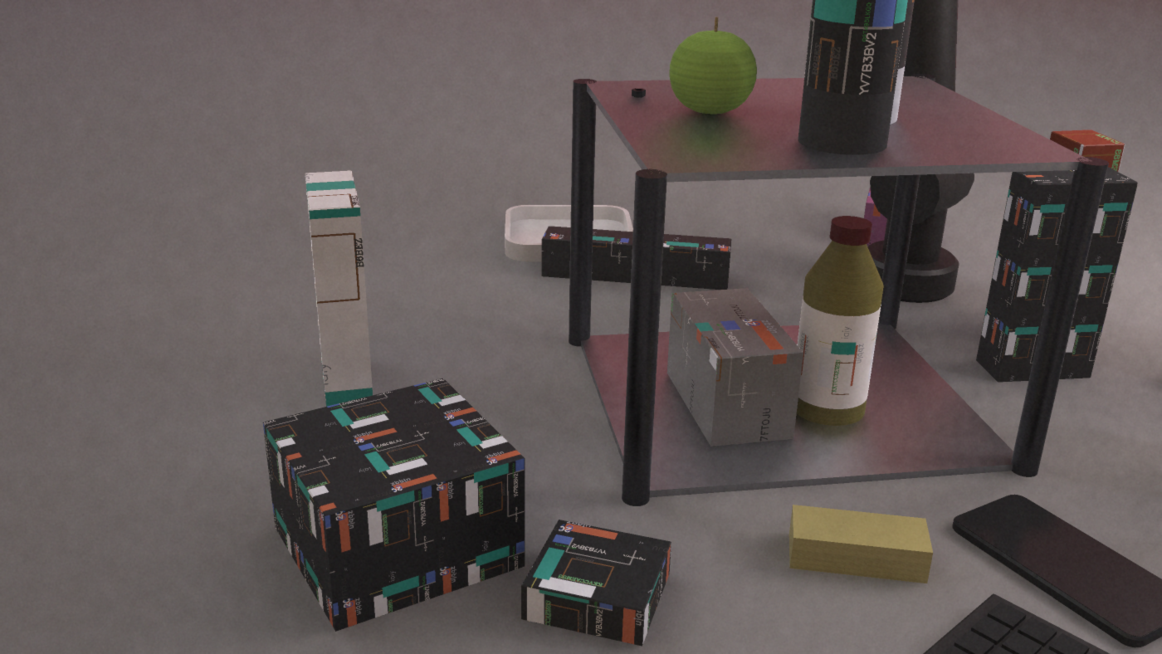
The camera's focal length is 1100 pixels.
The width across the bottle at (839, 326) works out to 6 centimetres.
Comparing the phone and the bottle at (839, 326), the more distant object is the bottle.
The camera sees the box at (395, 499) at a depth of 64 centimetres.
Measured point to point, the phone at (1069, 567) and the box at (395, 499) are 43 centimetres apart.
